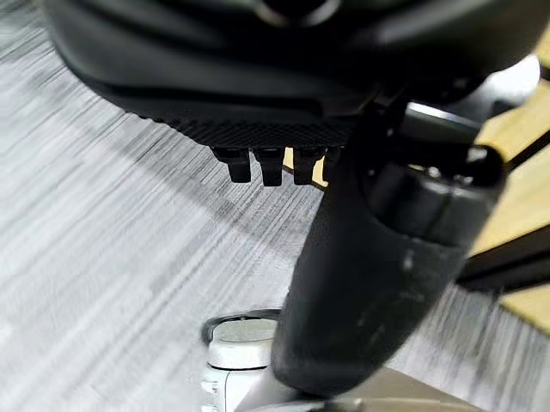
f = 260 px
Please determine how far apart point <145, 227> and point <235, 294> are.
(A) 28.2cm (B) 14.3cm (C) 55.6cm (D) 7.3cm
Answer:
(A) 28.2cm
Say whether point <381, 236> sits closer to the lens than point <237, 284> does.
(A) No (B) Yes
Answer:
(B) Yes
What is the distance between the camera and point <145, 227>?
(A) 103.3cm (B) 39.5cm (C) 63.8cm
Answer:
(C) 63.8cm
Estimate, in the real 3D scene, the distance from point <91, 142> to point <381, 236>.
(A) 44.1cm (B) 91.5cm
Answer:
(B) 91.5cm
